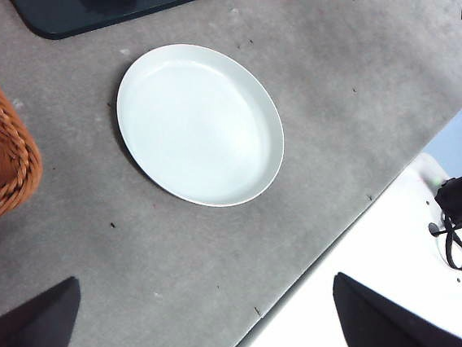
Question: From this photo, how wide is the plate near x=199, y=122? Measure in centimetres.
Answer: 18.9

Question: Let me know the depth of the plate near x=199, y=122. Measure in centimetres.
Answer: 40.0

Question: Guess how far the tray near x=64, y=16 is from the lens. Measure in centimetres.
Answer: 37.3

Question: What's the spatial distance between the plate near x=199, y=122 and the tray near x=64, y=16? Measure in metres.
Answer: 0.170

